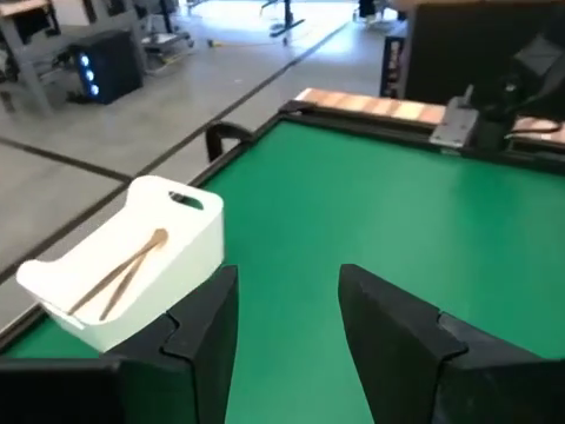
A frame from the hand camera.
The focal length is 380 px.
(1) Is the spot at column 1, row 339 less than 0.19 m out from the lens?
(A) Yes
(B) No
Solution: (B)
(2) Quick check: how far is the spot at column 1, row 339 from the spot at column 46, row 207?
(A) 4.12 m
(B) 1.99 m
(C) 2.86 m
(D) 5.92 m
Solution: (B)
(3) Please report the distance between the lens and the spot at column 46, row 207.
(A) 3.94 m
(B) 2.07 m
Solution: (B)
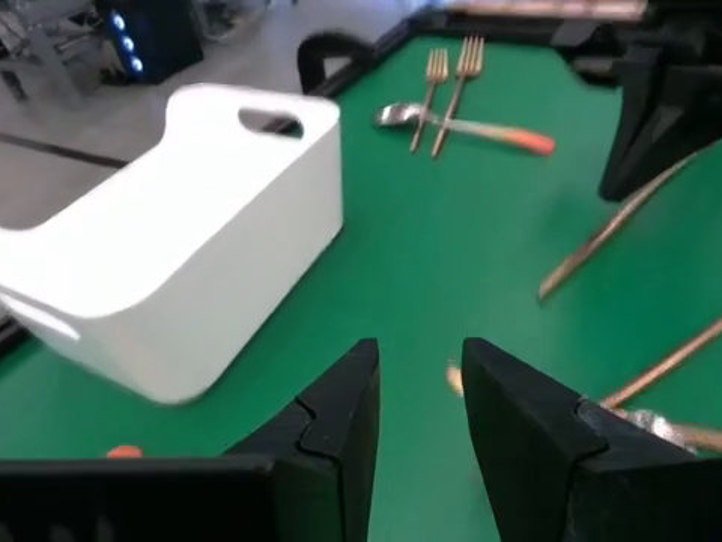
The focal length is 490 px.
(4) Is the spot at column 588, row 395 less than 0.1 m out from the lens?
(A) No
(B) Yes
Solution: (A)
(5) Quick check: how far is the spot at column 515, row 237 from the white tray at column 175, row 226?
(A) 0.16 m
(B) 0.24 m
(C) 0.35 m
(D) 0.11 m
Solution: (B)
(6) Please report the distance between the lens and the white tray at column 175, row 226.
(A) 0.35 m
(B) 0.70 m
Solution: (A)
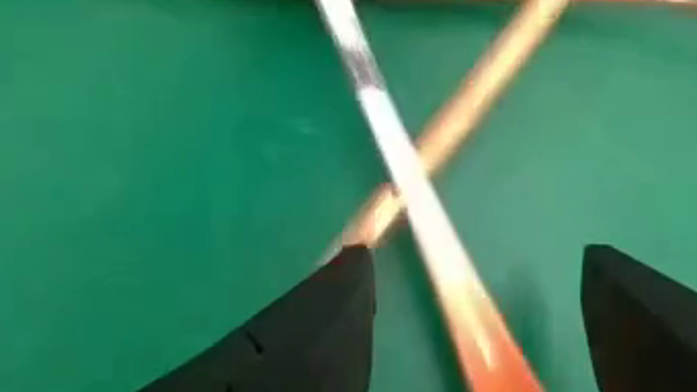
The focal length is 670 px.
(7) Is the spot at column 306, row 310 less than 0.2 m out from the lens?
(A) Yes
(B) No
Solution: (A)
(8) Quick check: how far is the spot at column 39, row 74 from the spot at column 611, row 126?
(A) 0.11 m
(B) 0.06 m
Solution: (A)
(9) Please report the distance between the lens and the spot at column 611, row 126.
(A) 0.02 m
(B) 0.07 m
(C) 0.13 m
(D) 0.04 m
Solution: (C)
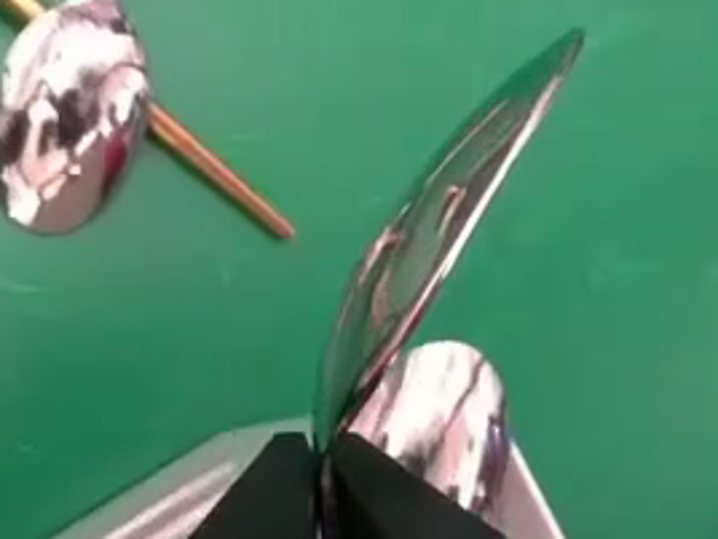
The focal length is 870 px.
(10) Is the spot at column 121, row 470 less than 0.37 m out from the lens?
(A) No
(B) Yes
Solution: (B)
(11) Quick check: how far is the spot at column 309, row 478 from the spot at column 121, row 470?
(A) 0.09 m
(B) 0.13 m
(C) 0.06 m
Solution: (B)
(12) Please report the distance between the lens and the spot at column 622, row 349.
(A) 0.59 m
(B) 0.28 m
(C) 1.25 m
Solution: (B)
